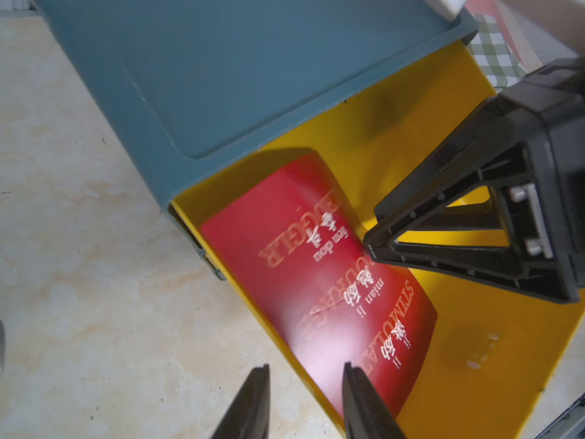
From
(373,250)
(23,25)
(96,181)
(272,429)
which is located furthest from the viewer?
(23,25)

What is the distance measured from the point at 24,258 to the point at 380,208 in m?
0.343

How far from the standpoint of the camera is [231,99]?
4.03 inches

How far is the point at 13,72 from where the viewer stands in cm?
31.5

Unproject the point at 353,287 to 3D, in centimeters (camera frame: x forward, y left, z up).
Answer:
(13.7, -3.4, -3.5)

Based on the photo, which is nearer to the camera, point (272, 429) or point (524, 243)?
point (524, 243)

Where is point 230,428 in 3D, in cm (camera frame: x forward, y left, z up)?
(6.1, 1.6, -4.9)

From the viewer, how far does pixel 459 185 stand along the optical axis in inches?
3.91

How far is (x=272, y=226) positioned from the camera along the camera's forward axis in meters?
0.124

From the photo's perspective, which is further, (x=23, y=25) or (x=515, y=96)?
(x=23, y=25)

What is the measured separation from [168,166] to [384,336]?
133 mm

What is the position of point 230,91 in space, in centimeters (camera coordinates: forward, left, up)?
(10.3, 2.5, 4.7)

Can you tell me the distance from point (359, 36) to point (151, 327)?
0.294m

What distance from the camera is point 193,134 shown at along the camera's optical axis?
0.095 meters

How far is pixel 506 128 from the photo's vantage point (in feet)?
0.270

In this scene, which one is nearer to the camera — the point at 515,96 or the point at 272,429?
the point at 515,96

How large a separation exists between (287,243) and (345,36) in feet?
0.319

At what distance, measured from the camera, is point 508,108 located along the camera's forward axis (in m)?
0.098

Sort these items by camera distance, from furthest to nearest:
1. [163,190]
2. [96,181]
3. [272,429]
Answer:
[96,181], [272,429], [163,190]

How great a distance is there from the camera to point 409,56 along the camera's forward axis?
0.127m

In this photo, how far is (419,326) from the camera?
6.26 inches

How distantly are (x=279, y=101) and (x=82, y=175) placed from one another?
11.77 inches

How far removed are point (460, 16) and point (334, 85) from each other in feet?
0.312
